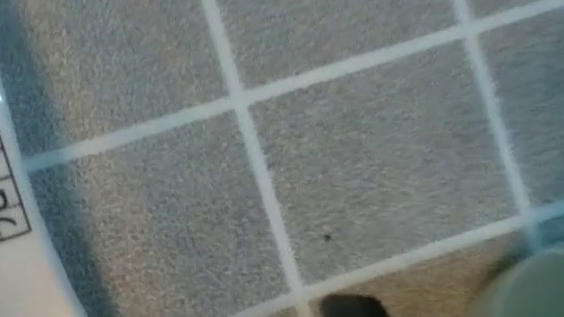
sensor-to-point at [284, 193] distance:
17.4 centimetres
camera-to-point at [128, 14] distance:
16.6 centimetres
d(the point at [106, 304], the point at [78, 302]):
0.7 centimetres
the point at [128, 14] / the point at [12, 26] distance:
2.0 centimetres
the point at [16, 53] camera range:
16.0 centimetres
